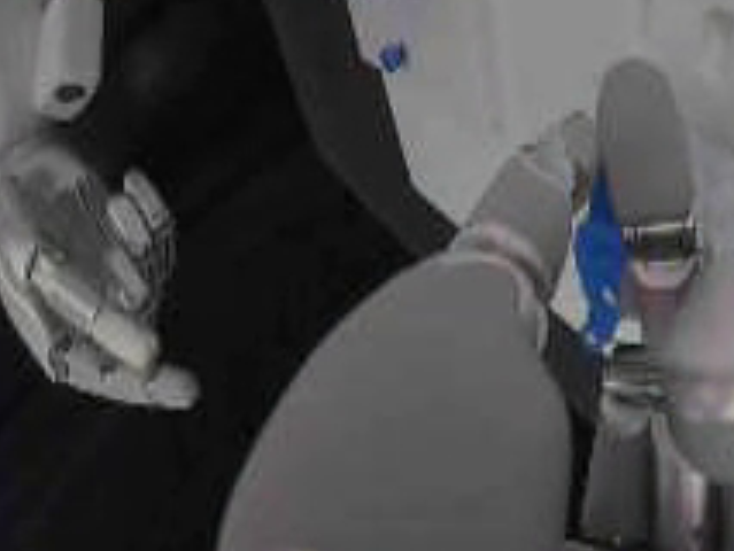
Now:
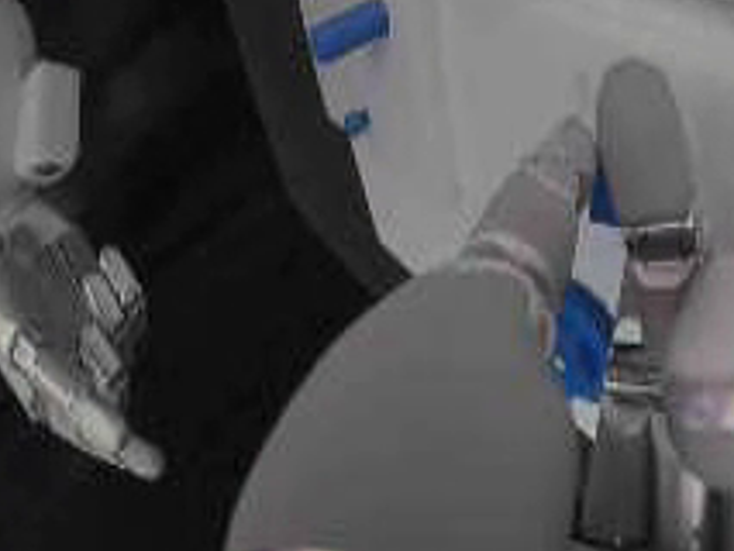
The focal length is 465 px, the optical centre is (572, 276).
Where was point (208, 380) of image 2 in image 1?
[235, 336]
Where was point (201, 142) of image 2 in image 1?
[225, 102]
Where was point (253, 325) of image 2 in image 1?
[280, 280]
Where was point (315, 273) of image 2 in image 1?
[341, 228]
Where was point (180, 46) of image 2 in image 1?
[203, 6]
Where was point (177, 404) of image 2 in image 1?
[204, 361]
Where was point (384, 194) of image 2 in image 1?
[419, 133]
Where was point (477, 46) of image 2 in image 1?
out of view
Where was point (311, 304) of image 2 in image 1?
[338, 259]
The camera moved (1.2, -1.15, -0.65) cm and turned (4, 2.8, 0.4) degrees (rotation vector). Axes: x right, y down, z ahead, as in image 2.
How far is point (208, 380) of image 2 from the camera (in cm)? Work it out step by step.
Match in image 1: (235, 336)
Lens distortion: too large to triangulate
Depth by eye ≈ 77.7 cm
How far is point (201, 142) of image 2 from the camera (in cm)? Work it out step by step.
Match in image 1: (225, 102)
Lens distortion: too large to triangulate
Depth by eye ≈ 100.6 cm
